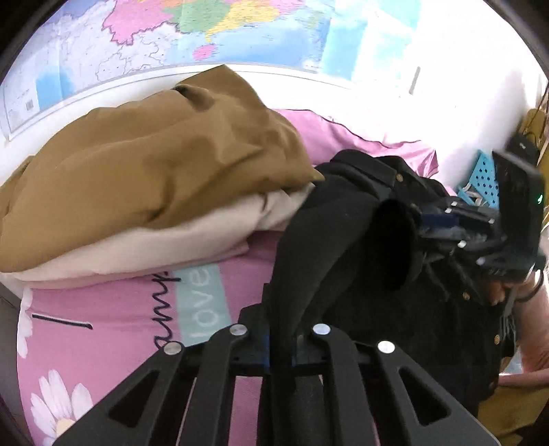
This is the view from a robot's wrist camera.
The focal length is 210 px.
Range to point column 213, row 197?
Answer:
15 cm
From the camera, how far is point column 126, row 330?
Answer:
15 cm
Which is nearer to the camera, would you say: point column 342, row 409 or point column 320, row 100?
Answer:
point column 342, row 409
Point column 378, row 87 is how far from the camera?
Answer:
34 cm
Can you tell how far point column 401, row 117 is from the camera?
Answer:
40 cm
